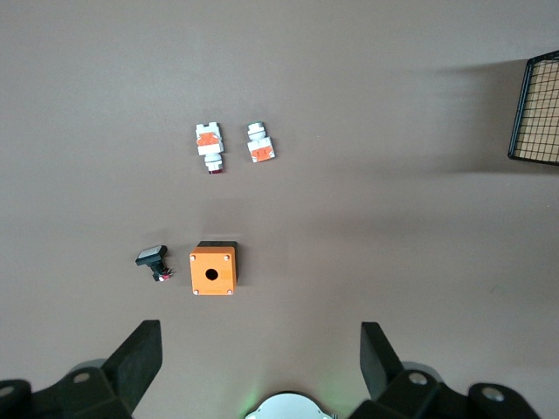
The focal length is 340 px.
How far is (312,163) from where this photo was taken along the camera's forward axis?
1.927 ft

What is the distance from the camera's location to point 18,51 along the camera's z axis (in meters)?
0.555

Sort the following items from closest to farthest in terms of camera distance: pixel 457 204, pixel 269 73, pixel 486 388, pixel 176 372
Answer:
pixel 486 388 → pixel 269 73 → pixel 457 204 → pixel 176 372

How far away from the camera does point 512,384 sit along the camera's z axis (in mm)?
690

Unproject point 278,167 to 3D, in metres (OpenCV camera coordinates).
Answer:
(-0.007, -0.080, 0.591)

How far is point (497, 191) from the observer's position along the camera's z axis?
59.0 centimetres

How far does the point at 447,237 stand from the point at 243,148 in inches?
15.81

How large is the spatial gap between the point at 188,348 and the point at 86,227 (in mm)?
312

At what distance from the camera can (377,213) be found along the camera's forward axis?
607mm

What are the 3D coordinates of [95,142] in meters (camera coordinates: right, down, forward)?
(-0.327, -0.124, 0.590)

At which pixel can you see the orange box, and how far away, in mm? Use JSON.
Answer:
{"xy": [212, 271], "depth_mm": 591}

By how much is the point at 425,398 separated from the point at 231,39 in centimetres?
56.8

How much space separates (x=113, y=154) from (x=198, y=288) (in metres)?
0.280

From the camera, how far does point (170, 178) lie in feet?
1.973

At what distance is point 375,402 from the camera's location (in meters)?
0.088

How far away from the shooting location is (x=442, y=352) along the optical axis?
67.6 centimetres

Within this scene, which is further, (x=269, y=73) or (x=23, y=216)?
(x=23, y=216)

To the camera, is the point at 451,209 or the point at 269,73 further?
the point at 451,209
